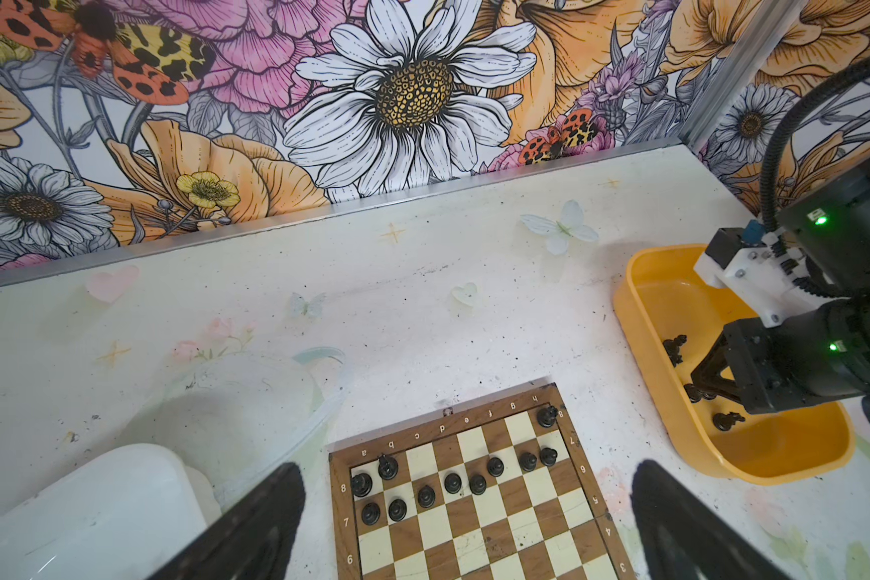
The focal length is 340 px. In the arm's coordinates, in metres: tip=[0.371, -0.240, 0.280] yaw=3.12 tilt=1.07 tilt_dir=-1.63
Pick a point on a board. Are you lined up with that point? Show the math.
Board: pixel (520, 543)
Spot straight below the gripper: (444, 524)
Gap right in the image ≈ 0.067 m
Gap up in the image ≈ -0.014 m
Image right, in the arm's axes = (cos(yaw), sin(yaw)) = (cos(3.12), sin(3.12)) = (-1.000, 0.022)
Image up, in the arm's axes = (-sin(yaw), cos(yaw)) = (-0.022, -1.000)
Move = gap right · image right + gap up · image up = 0.067 · (-1.000, 0.022) + (-0.014) · (-0.022, -1.000) = (-0.067, 0.015) m
Goal = tip + move = (0.371, -0.240) + (-0.067, 0.015) = (0.304, -0.225) m
Length of the move = √((-0.067)² + 0.015²) = 0.069 m
Lined up (within 0.02 m)? 0.069 ≥ 0.02, so no
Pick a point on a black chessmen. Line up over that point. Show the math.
Black chessmen: pixel (369, 513)
Spot straight below the gripper: (444, 524)
Gap right in the image ≈ -0.064 m
Gap up in the image ≈ 0.008 m
Image right, in the arm's axes = (cos(yaw), sin(yaw)) = (cos(3.12), sin(3.12)) = (-1.000, 0.022)
Image up, in the arm's axes = (-sin(yaw), cos(yaw)) = (-0.022, -1.000)
Move = gap right · image right + gap up · image up = -0.064 · (-1.000, 0.022) + 0.008 · (-0.022, -1.000) = (0.064, -0.009) m
Goal = tip + move = (0.371, -0.240) + (0.064, -0.009) = (0.435, -0.249) m
Length of the move = √(0.064² + (-0.009)²) = 0.065 m
Lined up to begin with (within 0.02 m)? 0.065 ≥ 0.02, so no
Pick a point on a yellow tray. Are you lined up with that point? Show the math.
Yellow tray: pixel (788, 446)
Spot straight below the gripper: (444, 524)
Gap right in the image ≈ 0.366 m
Gap up in the image ≈ 0.064 m
Image right, in the arm's axes = (cos(yaw), sin(yaw)) = (cos(3.12), sin(3.12)) = (-1.000, 0.022)
Image up, in the arm's axes = (-sin(yaw), cos(yaw)) = (-0.022, -1.000)
Move = gap right · image right + gap up · image up = 0.366 · (-1.000, 0.022) + 0.064 · (-0.022, -1.000) = (-0.367, -0.056) m
Goal = tip + move = (0.371, -0.240) + (-0.367, -0.056) = (0.004, -0.296) m
Length of the move = √((-0.367)² + (-0.056)²) = 0.371 m
Lined up (within 0.02 m)? 0.371 ≥ 0.02, so no
